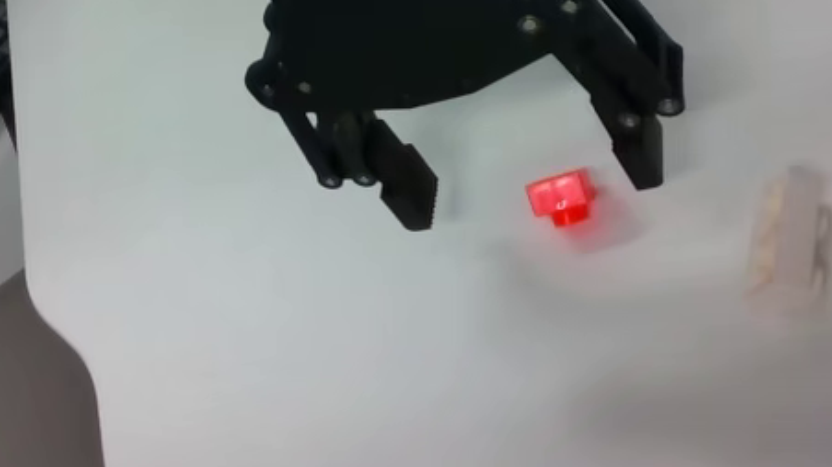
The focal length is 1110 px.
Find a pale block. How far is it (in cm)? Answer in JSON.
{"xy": [792, 228], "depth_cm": 27.6}
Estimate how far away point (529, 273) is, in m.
0.314
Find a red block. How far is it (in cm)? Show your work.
Pixel: (562, 201)
Opposite edges: (530, 209), (596, 191)
Size in the image = sqrt((596 - 530)^2 + (209 - 191)^2) = 68 px
Physical size: about 1.9 cm
Distance from the camera = focal length * physical size / size in the image = 1110 * 1.9 / 68 = 31.0 cm
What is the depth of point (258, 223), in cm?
37.2
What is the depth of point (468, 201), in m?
0.338
